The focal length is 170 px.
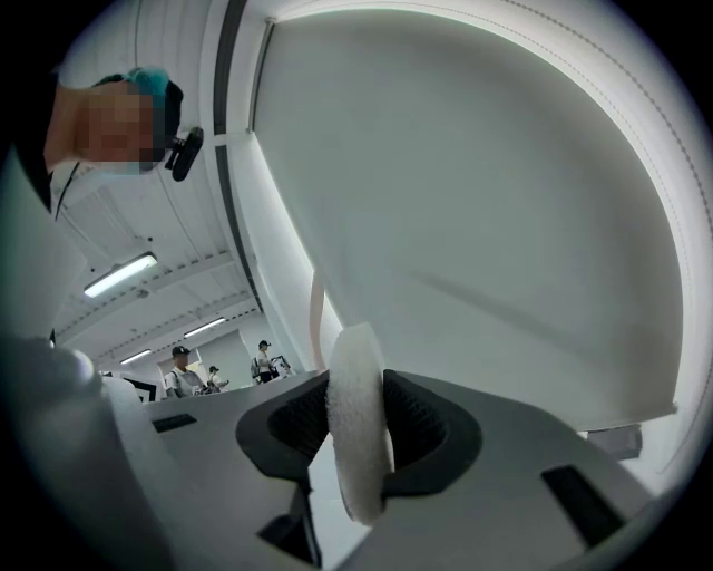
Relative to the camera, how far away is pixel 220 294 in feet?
11.188

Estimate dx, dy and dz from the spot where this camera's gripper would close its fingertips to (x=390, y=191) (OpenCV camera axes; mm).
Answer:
(63, -212, 157)

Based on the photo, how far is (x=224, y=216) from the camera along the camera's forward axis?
67.39 inches

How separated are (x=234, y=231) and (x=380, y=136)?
261.7 centimetres

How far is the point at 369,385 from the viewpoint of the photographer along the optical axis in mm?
92

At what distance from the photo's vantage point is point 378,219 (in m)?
0.308

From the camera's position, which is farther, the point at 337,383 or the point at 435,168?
the point at 435,168

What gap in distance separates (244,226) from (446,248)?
2.384 metres

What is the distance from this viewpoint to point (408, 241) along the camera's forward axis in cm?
27.2

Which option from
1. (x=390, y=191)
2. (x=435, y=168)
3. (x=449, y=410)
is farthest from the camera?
(x=390, y=191)

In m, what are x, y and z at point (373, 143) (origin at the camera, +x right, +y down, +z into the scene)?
(0.029, -0.254, 0.250)

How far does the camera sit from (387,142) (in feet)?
0.752

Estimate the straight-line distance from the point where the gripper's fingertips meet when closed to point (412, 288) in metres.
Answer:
0.224

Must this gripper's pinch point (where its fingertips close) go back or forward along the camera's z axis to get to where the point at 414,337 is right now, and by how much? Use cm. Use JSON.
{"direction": "forward", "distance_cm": 22.5}

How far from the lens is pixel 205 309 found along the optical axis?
11.043 feet

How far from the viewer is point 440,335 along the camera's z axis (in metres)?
0.276

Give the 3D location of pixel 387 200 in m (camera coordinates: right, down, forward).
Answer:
(0.052, -0.148, 0.276)

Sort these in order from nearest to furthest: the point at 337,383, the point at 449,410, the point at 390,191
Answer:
the point at 449,410, the point at 337,383, the point at 390,191

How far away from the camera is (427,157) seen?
194mm

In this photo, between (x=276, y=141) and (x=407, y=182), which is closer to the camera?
(x=407, y=182)

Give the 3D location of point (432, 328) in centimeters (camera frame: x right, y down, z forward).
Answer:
(13.7, 8.0, 28.7)

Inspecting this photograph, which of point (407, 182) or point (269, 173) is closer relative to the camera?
point (407, 182)

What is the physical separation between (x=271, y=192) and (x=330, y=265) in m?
0.614

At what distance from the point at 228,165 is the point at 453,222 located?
1.984 m

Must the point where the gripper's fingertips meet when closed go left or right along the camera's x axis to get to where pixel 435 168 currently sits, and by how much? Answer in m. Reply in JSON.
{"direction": "right", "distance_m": 0.113}

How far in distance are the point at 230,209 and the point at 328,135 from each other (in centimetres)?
213.9

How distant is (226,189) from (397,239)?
2192 mm
